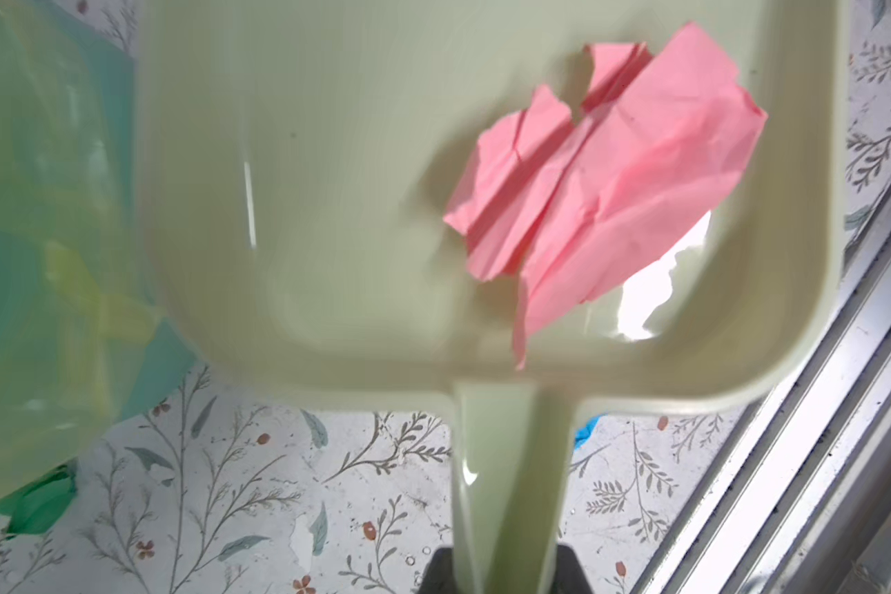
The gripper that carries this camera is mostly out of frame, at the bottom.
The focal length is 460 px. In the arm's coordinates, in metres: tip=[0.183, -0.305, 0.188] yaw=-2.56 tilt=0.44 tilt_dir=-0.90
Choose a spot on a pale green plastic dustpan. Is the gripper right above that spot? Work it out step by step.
Pale green plastic dustpan: pixel (350, 30)
Where the gripper would land: (498, 577)
Error right in the image: about -0.031 m
Error up in the image: about 0.107 m
Image right, in the arm's axes = (cos(yaw), sin(yaw)) = (cos(-2.56), sin(-2.56)) = (-0.836, -0.549)
Image up, in the arm's axes = (-sin(yaw), cos(yaw)) = (0.549, -0.836)
Move = error right * image right + error up * image up = -0.031 * (-0.836, -0.549) + 0.107 * (0.549, -0.836) = (0.085, -0.072) m
New position = tip + move = (0.183, -0.305) + (0.085, -0.072) = (0.268, -0.377) m
Distance to move = sqrt(0.085^2 + (-0.072)^2) = 0.111 m
Lined up (within 0.02 m)? 0.111 >= 0.02, so no
